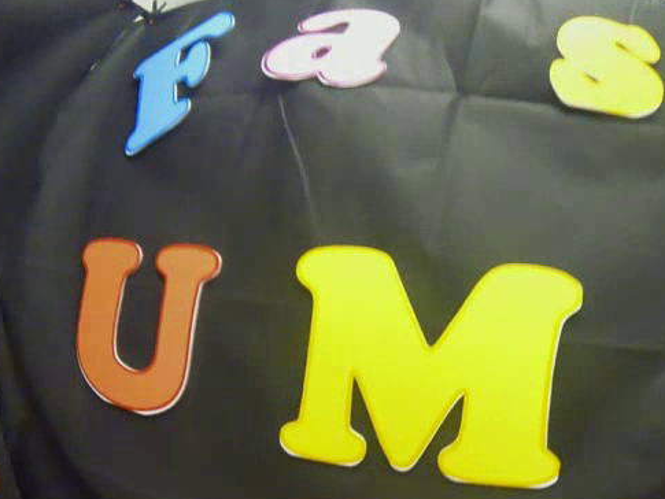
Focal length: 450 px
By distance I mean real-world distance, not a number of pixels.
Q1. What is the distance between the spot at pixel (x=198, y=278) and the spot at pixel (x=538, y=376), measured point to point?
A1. approx. 47.6 cm

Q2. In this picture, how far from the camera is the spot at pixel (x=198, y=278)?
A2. approx. 61.2 cm

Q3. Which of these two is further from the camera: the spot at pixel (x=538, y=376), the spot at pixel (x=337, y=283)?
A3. the spot at pixel (x=337, y=283)

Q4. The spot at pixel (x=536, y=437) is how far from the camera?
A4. approx. 41.6 cm

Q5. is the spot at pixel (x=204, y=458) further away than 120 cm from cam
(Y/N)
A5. N

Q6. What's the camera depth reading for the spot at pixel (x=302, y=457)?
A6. approx. 50.5 cm

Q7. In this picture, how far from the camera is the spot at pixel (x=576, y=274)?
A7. approx. 46.2 cm

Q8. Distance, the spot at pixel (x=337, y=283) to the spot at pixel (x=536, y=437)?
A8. approx. 32.5 cm

